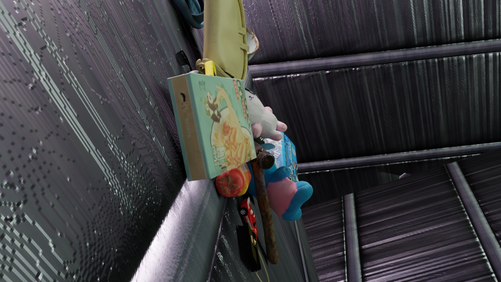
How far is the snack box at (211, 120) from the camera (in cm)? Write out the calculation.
Edges: (193, 73), (214, 177)
Physical size across the line of sight: about 16.6 cm
Apparent size = sqrt((214 - 193)^2 + (177 - 73)^2) = 106 px
Focal length: about 360 px
Depth = focal length * physical size / apparent size = 360 * 16.6 / 106 = 56.4 cm
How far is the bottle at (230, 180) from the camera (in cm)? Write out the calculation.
Edges: (217, 190), (251, 175)
Physical size across the line of sight: about 7.0 cm
Apparent size = sqrt((251 - 217)^2 + (190 - 175)^2) = 37 px
Depth = focal length * physical size / apparent size = 360 * 7.0 / 37 = 68.1 cm
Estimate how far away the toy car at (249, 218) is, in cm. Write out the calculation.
Edges: (243, 199), (255, 239)
Physical size across the line of sight: about 8.8 cm
Apparent size = sqrt((255 - 243)^2 + (239 - 199)^2) = 42 px
Depth = focal length * physical size / apparent size = 360 * 8.8 / 42 = 75.4 cm
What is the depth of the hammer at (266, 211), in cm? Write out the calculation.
Edges: (261, 146), (267, 259)
Physical size across the line of sight: about 25.3 cm
Apparent size = sqrt((267 - 261)^2 + (259 - 146)^2) = 113 px
Depth = focal length * physical size / apparent size = 360 * 25.3 / 113 = 80.6 cm
